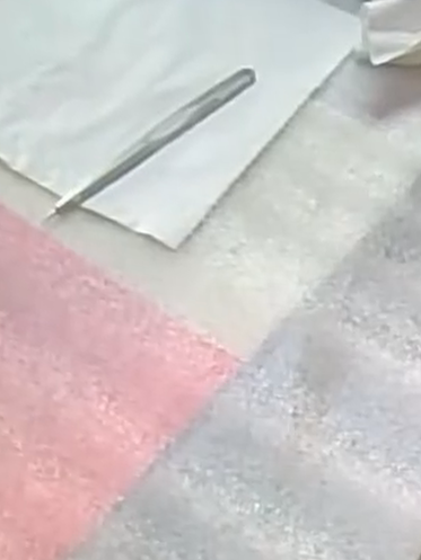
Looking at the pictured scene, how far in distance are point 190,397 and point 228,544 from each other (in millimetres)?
51

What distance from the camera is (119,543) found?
236 millimetres

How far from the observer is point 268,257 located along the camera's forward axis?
0.30 meters

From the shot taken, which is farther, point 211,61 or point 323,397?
point 211,61

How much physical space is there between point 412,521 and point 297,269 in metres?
0.10

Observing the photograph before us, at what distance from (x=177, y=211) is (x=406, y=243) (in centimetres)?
8.3

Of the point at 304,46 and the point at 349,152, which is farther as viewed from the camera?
the point at 304,46

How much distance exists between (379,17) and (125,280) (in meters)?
0.15

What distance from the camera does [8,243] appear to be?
31.2cm

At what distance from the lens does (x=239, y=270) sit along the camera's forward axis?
0.30m

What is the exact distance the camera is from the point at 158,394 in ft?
0.88

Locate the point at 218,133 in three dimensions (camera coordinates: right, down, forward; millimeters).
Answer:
(4, -57, 347)

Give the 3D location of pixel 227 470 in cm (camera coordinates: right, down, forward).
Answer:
(0.5, 5.5, 24.7)

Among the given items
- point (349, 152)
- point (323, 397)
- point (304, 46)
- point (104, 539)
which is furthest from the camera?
point (304, 46)

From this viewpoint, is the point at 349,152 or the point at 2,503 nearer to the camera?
the point at 2,503

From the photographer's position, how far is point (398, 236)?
31.0 centimetres

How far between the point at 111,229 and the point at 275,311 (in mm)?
70

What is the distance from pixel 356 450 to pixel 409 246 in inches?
3.51

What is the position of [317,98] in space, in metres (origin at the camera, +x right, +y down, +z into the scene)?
(0.044, -0.073, 0.358)

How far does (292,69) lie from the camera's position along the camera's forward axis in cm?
36.8

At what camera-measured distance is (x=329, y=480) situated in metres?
0.24

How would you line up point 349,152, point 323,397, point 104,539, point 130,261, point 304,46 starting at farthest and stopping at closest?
point 304,46, point 349,152, point 130,261, point 323,397, point 104,539

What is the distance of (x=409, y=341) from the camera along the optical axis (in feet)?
0.90
